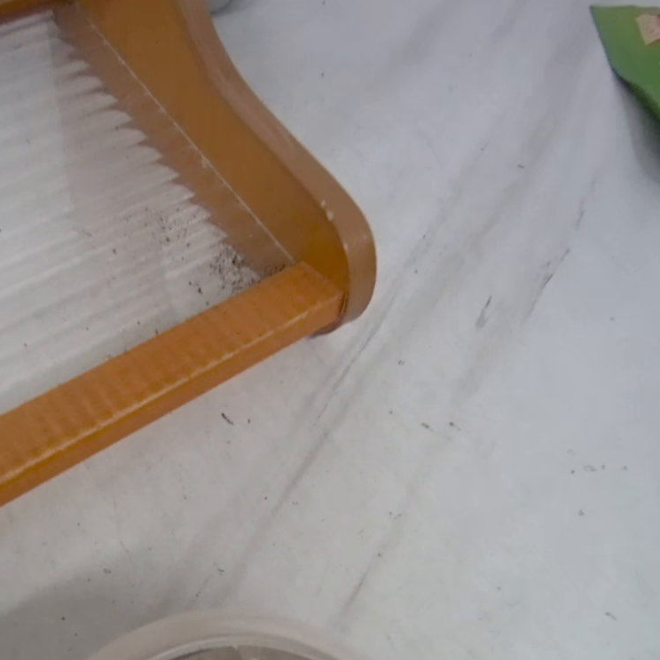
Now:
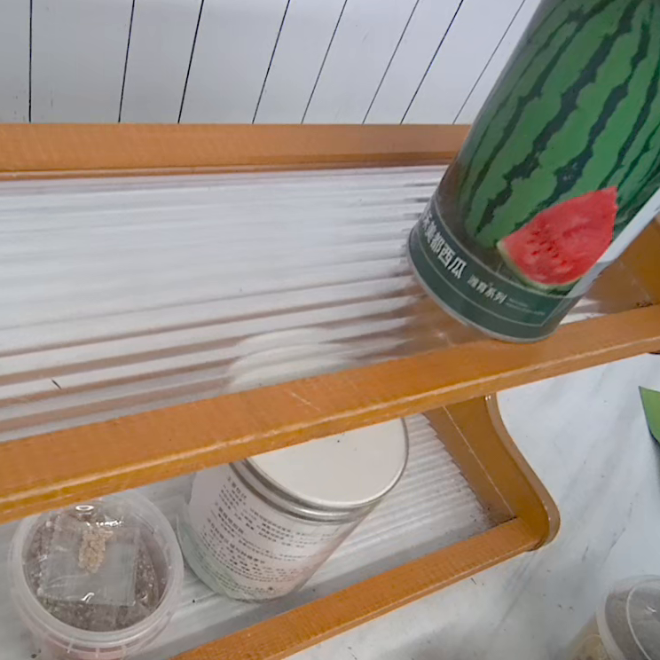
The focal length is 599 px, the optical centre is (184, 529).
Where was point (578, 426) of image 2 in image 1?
[469, 91]
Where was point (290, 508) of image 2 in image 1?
out of view
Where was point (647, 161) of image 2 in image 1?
out of view
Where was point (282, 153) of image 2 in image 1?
out of view
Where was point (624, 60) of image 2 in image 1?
out of view
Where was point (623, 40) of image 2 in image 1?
out of view
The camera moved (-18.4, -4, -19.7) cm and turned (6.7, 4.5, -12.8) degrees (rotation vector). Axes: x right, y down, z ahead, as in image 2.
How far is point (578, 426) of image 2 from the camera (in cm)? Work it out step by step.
Same point in image 1: (469, 91)
Lens distortion: small, but non-square pixels can throw off triangulation
Depth ≈ 48.7 cm
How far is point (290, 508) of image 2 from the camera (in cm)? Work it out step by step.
Same point in image 1: out of view, so can't triangulate
Depth ≈ 24.2 cm
